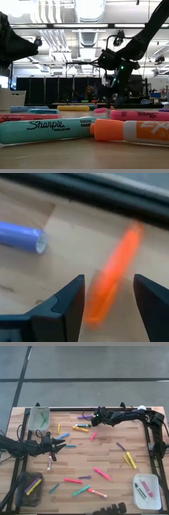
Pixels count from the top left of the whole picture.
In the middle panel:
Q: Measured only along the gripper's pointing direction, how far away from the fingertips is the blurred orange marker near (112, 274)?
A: 1.3 cm
